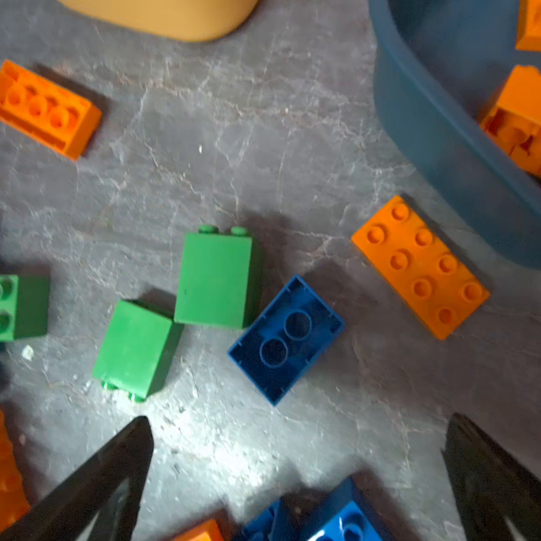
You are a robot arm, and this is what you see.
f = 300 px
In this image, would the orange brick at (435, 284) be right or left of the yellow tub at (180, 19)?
right
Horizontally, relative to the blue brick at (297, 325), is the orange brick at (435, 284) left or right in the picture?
right
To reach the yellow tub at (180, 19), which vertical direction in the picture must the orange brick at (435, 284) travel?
up
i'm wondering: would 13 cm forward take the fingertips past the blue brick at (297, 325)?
yes
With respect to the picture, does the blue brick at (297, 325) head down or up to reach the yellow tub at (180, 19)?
up
